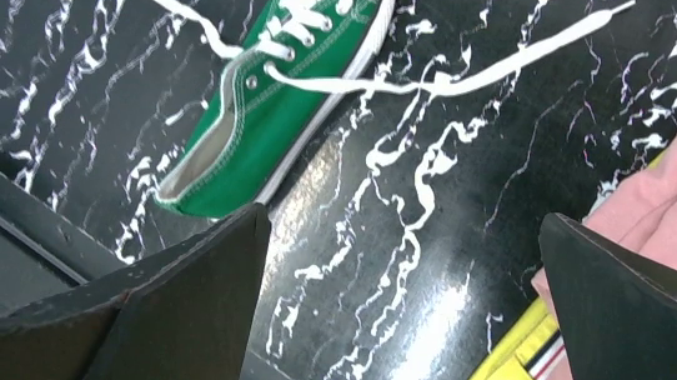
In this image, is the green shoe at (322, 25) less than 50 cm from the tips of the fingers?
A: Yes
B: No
A

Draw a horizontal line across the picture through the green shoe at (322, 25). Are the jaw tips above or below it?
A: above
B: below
B

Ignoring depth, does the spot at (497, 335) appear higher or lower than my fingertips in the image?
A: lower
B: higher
A

